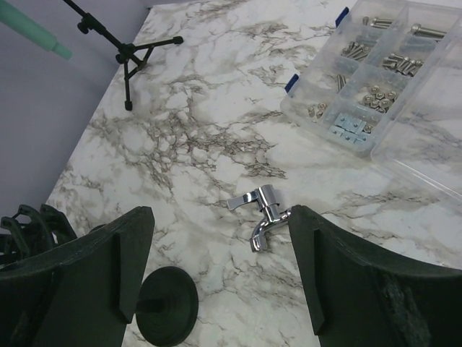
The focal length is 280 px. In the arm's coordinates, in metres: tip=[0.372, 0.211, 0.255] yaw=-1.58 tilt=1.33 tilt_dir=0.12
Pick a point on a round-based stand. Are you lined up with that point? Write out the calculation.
Round-based stand: at (167, 306)
Going straight down, the gripper lands at: (320, 263)
Error right in the image ≈ -0.218 m
Error up in the image ≈ -0.045 m
Image right, in the arm's axes = (cos(yaw), sin(yaw)) = (cos(-1.58), sin(-1.58)) = (-0.009, -1.000)
Image up, in the arm's axes = (-sin(yaw), cos(yaw)) = (1.000, -0.009)
Move = error right · image right + error up · image up = -0.218 · (-0.009, -1.000) + (-0.045) · (1.000, -0.009) = (-0.043, 0.218) m
Target = tip + move = (0.372, 0.211) + (-0.043, 0.218) = (0.329, 0.429) m
Length of the move = √((-0.043)² + 0.218²) = 0.222 m
Lined up (within 0.02 m)? 0.222 ≥ 0.02, so no
